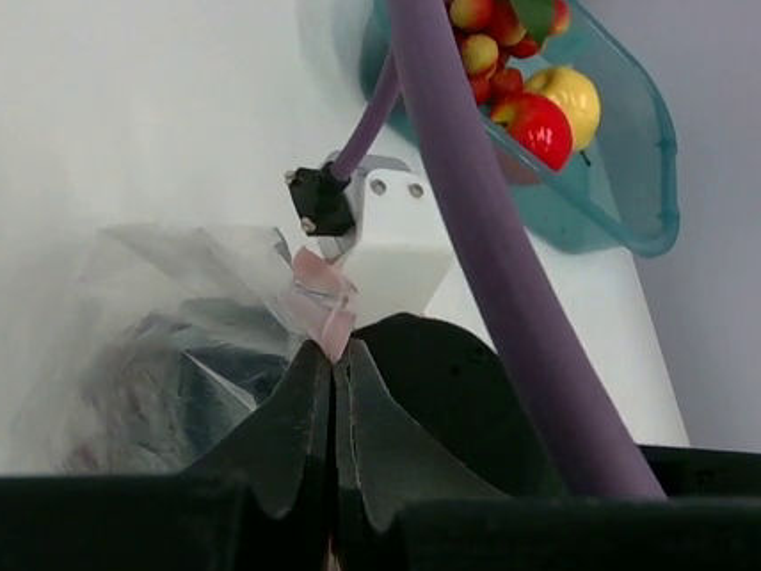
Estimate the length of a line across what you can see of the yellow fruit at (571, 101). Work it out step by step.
True size ≈ 7.6 cm
Edge pixels: (546, 69), (594, 130)
Apparent size = √((594 − 546)² + (130 − 69)²) = 78 px
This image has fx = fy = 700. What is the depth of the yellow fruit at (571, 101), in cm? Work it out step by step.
Depth = focal length × true size ÷ apparent size = 700 × 7.6 ÷ 78 = 68.2 cm
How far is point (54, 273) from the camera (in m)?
0.39
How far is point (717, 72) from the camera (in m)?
0.73
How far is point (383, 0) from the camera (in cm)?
53.3
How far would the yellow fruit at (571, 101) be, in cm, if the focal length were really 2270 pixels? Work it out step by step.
Depth = focal length × true size ÷ apparent size = 2270 × 7.6 ÷ 78 = 221.2 cm
